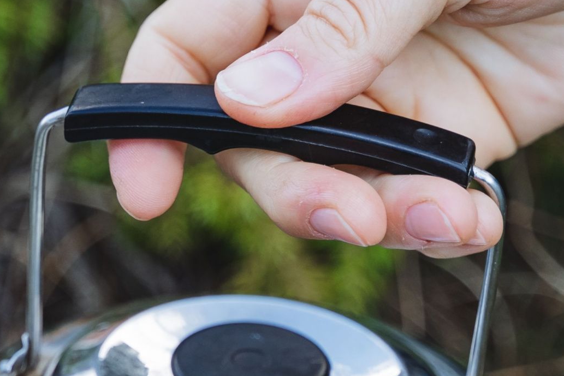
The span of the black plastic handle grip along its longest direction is 9.2 cm.
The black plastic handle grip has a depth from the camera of 33.0 cm.
